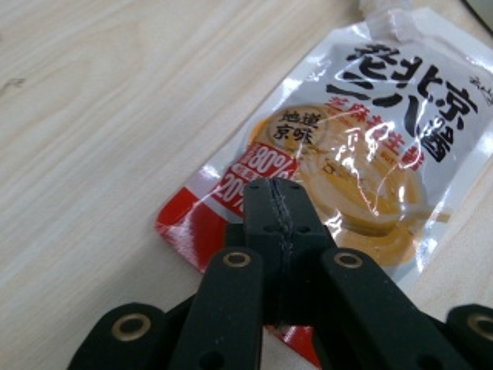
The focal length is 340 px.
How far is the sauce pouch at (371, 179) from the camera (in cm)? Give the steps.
Real span ~ 9.5 cm
Edges: (273, 92), (438, 239)
Span in the image = sqrt((438 - 273)**2 + (239 - 92)**2) = 221 px
Distance from the camera = focal length * real span / span in the image = 340 * 9.5 / 221 = 14.6 cm
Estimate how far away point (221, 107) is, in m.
0.151
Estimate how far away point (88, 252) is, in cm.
12.8
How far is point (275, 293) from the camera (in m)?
0.077
